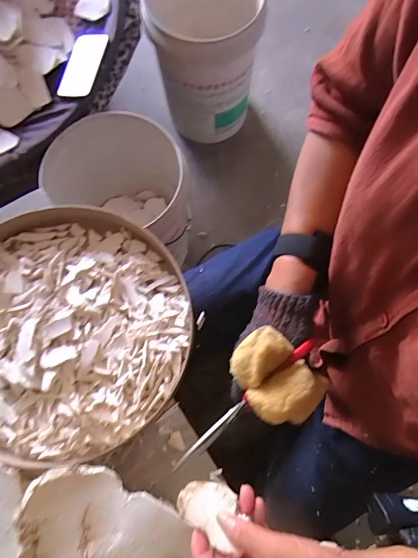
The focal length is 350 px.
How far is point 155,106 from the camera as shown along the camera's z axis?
1.157m

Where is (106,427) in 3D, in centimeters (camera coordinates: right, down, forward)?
(-11.4, 17.0, 38.0)

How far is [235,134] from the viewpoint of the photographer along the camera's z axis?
111.8cm

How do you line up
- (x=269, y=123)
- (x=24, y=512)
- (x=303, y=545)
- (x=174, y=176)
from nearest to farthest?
(x=303, y=545) → (x=24, y=512) → (x=174, y=176) → (x=269, y=123)

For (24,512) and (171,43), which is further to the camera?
(171,43)

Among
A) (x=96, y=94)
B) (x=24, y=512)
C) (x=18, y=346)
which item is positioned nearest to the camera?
(x=24, y=512)

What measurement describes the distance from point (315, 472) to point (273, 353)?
0.842 feet

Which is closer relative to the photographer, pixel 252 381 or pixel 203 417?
pixel 252 381

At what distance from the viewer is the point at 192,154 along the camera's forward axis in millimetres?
1100

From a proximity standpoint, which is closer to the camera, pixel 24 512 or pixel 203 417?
pixel 24 512

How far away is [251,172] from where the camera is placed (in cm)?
109.8

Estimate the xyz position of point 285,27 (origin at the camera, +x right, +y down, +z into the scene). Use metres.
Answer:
(0.238, -0.747, 1.167)

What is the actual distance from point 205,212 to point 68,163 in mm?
386

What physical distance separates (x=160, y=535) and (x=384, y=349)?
296 millimetres

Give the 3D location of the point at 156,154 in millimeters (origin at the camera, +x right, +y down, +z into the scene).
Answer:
(-116, -271, 848)

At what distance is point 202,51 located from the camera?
0.814 metres

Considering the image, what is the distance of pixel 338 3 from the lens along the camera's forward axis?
3.929 feet

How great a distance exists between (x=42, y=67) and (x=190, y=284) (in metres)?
0.591

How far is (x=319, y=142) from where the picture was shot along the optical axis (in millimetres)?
349

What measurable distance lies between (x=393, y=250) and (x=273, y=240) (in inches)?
9.19

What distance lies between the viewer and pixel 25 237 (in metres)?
0.469

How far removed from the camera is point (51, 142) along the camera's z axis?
0.753m

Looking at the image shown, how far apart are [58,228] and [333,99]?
357 mm
